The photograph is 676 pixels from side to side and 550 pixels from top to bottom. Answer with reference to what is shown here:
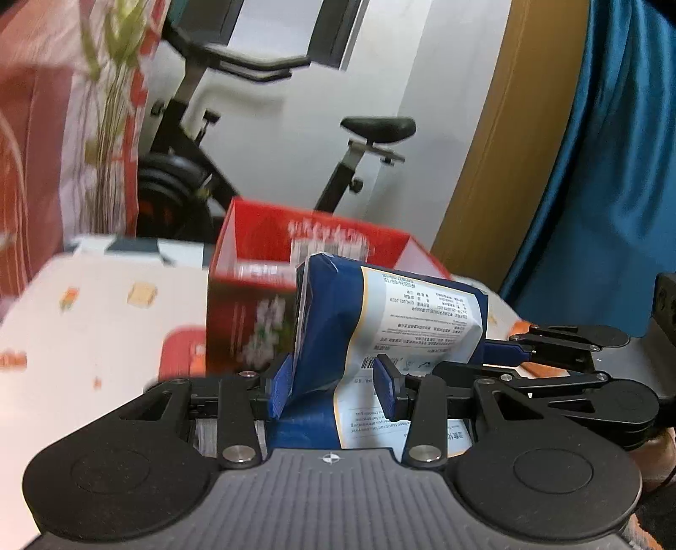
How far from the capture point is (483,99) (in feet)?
2.322

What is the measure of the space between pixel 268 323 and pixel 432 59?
3.914ft

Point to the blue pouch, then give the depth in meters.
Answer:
[380,322], 0.150 meters

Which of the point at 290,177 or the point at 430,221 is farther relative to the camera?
the point at 290,177

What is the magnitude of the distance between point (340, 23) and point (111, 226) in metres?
1.220

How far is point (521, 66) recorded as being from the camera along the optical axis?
584 millimetres

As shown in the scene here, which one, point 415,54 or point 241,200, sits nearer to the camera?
point 241,200

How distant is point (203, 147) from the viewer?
106.5 centimetres

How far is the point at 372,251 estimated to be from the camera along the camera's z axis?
530mm

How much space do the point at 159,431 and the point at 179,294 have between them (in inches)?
15.98

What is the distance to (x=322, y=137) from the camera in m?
1.168

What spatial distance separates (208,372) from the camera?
0.320m

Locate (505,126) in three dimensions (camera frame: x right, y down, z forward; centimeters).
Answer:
(46.4, -42.7, 67.9)

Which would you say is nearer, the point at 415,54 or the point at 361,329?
the point at 361,329

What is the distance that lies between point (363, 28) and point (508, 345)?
1.301 meters

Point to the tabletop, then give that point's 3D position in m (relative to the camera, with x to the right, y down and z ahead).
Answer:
(106, 322), at (-0.288, 0.046, 0.326)

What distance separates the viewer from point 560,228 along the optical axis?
23.61 inches

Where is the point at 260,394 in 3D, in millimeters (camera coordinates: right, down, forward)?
(-23, 34, 93)

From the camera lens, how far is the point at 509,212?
0.837 metres
